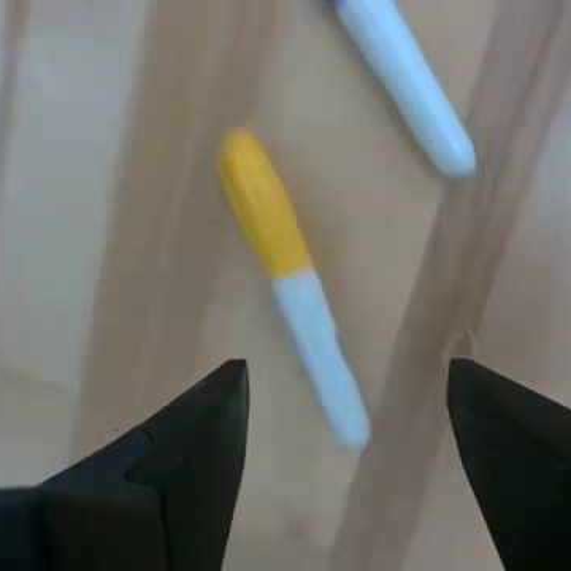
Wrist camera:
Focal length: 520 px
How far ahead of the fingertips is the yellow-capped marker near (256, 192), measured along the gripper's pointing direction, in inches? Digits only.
1.3
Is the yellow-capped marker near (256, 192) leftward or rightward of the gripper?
left
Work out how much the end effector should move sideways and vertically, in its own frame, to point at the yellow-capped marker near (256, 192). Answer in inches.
left 0.8, up 1.3
